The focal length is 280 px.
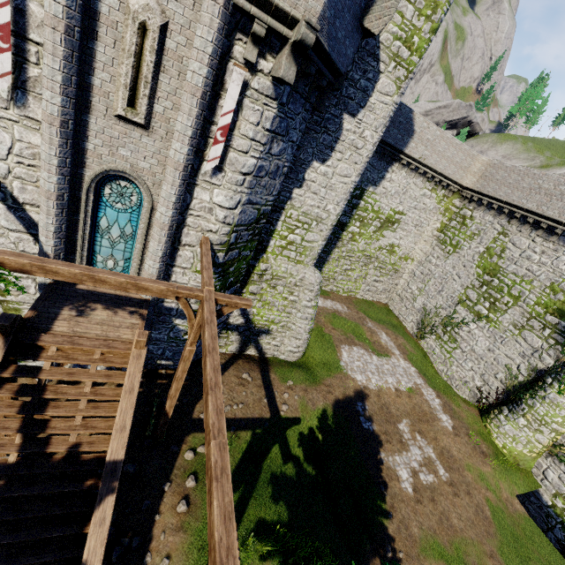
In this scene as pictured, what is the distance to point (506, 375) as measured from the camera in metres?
20.0

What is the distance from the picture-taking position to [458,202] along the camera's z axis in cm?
2592

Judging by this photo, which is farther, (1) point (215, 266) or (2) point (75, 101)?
(1) point (215, 266)

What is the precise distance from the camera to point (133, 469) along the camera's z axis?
9.28m

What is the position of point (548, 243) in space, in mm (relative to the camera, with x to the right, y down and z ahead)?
(18255, -2694, 19375)

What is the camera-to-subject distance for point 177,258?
10312 millimetres

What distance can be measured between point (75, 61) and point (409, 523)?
1967cm

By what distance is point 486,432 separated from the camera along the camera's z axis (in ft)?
62.6

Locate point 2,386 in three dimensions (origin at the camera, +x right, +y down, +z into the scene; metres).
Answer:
(-6.54, 2.42, 6.59)

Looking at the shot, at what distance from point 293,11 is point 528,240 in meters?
22.4

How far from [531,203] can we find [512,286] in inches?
240

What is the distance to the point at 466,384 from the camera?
22156 millimetres

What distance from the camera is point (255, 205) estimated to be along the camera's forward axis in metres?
10.8

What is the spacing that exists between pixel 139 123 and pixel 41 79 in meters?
2.20

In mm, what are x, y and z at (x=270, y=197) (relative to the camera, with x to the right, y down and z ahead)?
(-484, -3463, 11484)

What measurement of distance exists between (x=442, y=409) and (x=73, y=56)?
24.5 m

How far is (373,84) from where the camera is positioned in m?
11.9

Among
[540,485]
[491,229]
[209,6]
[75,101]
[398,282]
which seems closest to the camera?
[209,6]

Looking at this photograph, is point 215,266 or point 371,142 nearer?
point 215,266

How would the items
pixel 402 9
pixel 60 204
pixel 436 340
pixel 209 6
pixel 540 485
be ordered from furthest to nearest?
pixel 436 340
pixel 540 485
pixel 402 9
pixel 60 204
pixel 209 6

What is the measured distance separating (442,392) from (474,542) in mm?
9220

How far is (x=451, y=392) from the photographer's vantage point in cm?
2106

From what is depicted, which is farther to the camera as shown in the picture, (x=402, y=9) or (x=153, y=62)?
(x=402, y=9)
